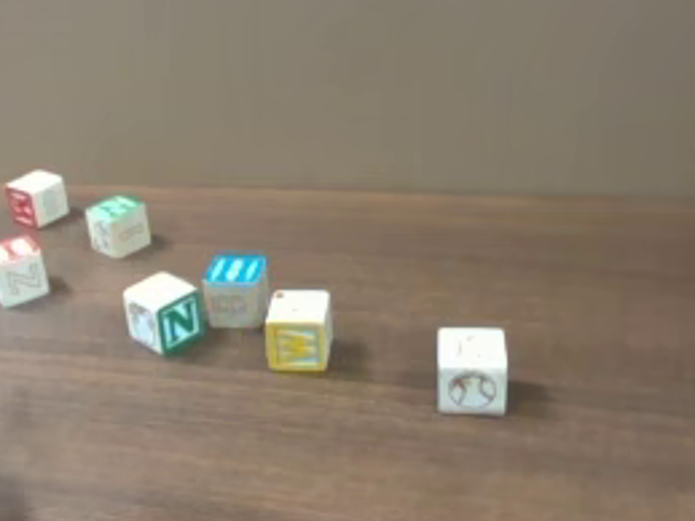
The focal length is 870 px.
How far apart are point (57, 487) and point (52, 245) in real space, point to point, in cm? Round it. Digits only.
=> 25
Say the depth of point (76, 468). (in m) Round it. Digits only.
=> 0.39
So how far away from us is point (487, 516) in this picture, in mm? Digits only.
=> 355
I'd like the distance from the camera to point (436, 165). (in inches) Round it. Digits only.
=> 25
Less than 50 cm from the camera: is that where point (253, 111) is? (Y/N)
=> N
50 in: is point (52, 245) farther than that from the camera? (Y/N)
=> N
